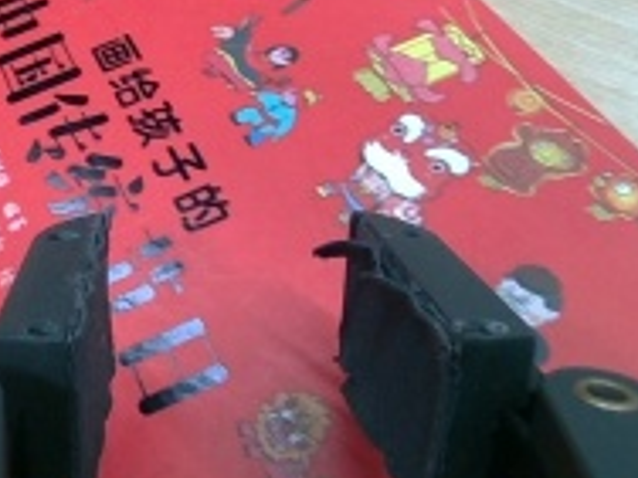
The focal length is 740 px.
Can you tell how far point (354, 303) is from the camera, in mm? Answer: Around 95 mm.
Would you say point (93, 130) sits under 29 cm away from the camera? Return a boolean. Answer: True
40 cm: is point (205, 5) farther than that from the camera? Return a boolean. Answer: False
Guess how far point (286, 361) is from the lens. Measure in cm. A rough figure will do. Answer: Around 12 cm.
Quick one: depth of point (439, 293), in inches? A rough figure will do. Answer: Around 3 in.
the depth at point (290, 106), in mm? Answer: Around 147 mm.
